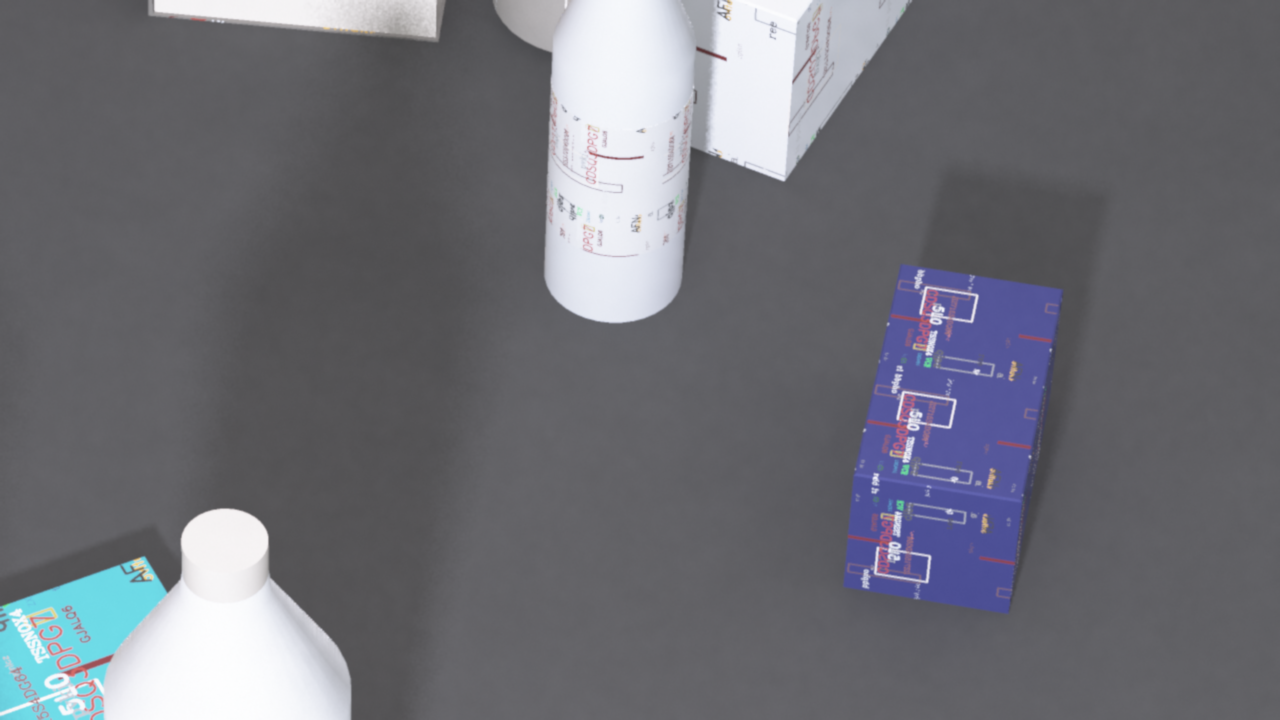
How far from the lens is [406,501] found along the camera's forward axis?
8.261ft

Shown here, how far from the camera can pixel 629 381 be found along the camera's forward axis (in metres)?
2.572

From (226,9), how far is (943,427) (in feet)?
1.449

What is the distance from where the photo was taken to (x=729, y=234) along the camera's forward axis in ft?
8.650

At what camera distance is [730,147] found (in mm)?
2662

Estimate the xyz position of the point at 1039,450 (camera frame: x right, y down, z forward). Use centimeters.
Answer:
(16.9, 3.8, 254.8)

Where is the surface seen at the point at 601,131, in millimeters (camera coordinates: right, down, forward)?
(-16, -96, 2516)

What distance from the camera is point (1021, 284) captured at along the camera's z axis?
252.4cm

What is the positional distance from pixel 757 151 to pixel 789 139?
0.018 metres

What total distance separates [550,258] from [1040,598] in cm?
26.9

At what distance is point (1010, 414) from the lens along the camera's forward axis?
2.471 meters

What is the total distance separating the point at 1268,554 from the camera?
2.516 m

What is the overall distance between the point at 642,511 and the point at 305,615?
16.17 inches

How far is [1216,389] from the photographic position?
258.2 centimetres

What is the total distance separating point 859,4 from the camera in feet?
8.761

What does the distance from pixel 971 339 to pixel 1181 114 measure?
9.80 inches

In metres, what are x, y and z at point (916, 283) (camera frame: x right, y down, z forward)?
(0.116, -0.032, 2.522)

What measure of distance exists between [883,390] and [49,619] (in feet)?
1.163
